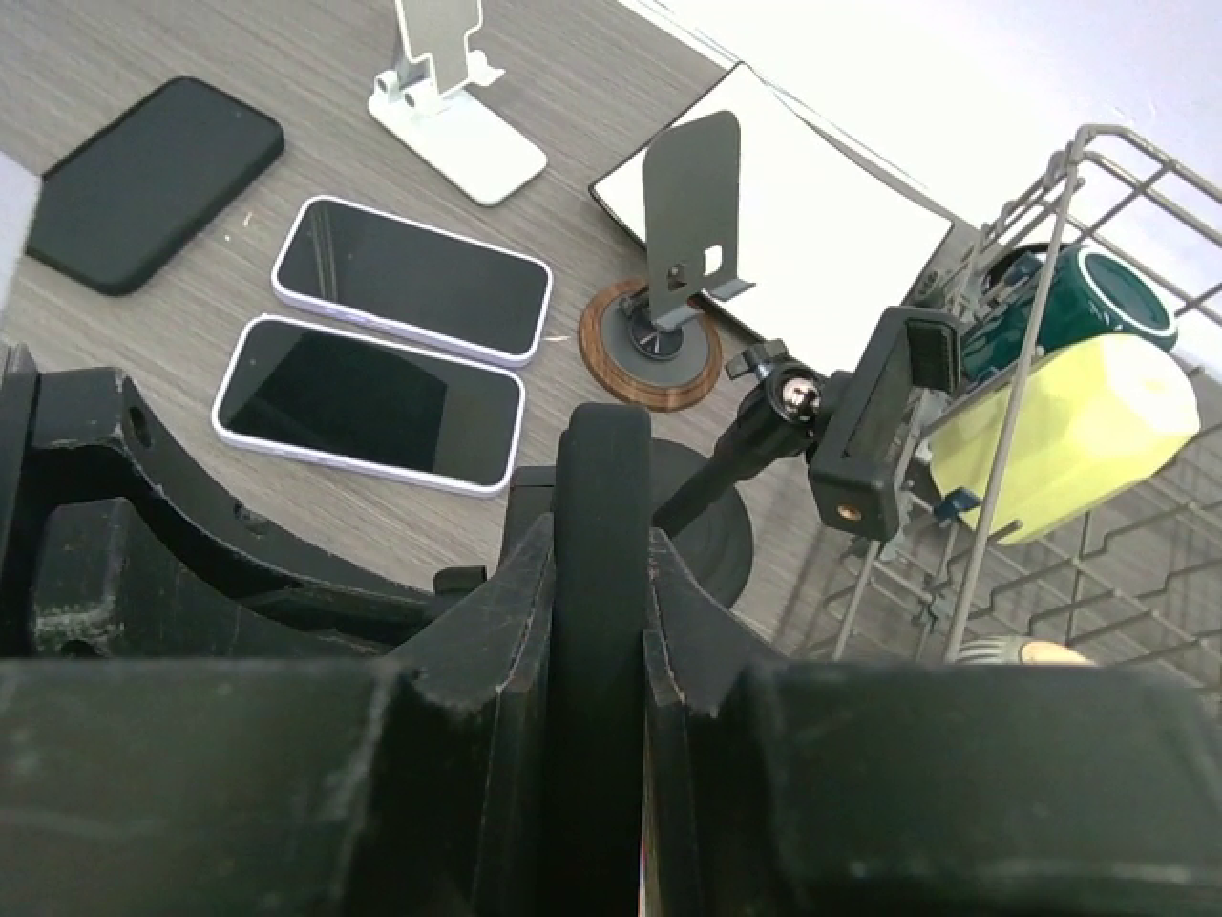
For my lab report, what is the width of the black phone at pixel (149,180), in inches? Around 3.2 inches
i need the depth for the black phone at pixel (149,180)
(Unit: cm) Around 40.9 centimetres
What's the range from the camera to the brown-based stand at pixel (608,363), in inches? Around 17.6 inches
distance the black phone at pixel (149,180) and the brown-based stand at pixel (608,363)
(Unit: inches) Around 10.8 inches
